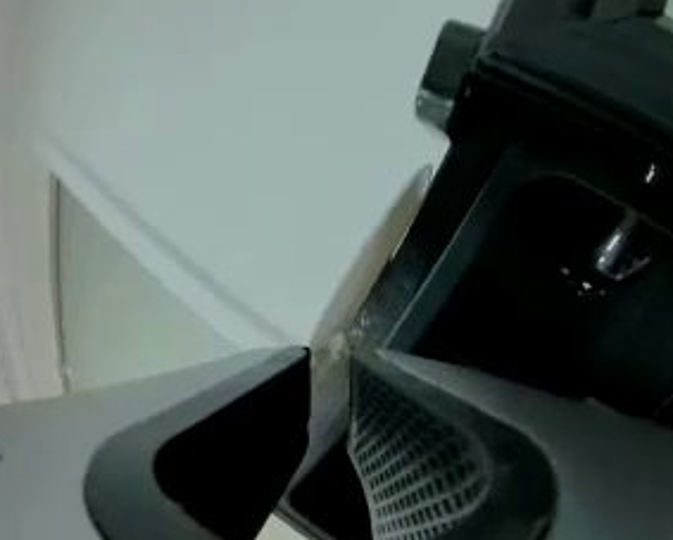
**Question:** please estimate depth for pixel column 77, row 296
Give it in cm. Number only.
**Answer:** 153.0

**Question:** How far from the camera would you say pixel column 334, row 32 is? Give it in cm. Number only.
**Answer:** 44.8

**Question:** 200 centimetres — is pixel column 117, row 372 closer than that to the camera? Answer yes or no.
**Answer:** yes

